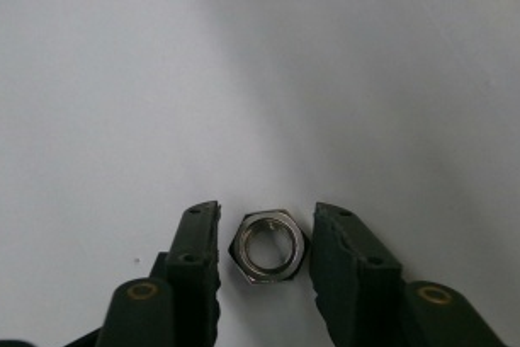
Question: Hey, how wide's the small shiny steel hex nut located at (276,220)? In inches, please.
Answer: roughly 0.9in

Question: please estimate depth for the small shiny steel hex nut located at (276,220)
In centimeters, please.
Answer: roughly 11.5cm

